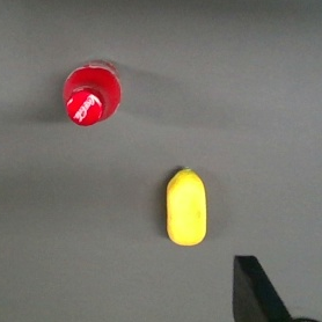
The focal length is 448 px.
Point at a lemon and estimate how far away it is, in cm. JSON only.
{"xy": [187, 205], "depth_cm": 48.1}
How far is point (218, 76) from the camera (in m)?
0.51
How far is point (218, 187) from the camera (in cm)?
52.7
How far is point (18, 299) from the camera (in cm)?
55.1
